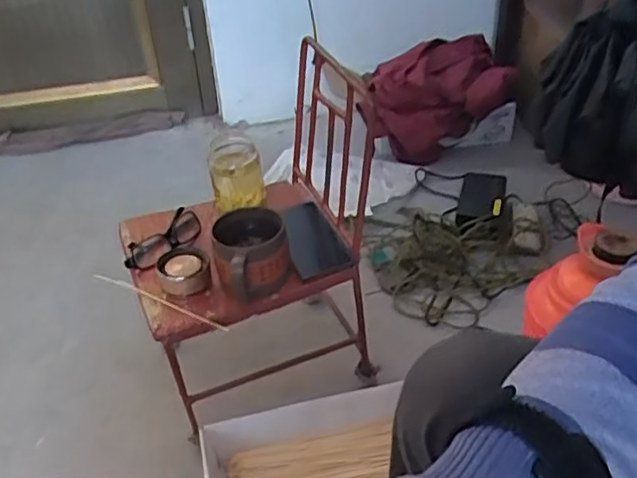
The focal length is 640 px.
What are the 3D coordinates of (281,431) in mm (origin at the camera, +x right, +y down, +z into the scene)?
(-48, 250, 839)

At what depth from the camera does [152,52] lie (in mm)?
1478

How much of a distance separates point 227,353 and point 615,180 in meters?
0.683

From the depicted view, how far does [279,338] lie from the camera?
3.472 ft

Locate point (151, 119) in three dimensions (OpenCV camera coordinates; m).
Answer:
(-0.421, -0.301, 1.615)

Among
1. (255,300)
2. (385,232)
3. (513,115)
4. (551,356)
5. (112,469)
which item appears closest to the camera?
(551,356)

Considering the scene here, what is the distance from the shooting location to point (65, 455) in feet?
2.963

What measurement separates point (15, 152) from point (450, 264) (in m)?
1.061

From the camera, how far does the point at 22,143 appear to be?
1.534 m

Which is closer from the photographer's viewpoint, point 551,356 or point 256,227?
point 551,356

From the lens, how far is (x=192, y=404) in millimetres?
864

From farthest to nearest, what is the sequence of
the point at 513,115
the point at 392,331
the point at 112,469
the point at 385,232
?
the point at 513,115 → the point at 385,232 → the point at 392,331 → the point at 112,469

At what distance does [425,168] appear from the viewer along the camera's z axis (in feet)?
4.822

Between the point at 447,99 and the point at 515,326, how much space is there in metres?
0.606

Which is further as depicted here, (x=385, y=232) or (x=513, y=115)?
(x=513, y=115)

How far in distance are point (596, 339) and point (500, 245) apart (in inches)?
35.93

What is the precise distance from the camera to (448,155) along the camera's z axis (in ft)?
4.960

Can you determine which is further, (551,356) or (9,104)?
(9,104)

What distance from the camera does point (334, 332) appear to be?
43.46 inches

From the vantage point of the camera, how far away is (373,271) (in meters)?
1.213

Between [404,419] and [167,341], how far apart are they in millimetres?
415

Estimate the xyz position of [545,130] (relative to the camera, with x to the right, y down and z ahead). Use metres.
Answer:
(0.367, -0.176, 1.051)

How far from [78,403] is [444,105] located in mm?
992
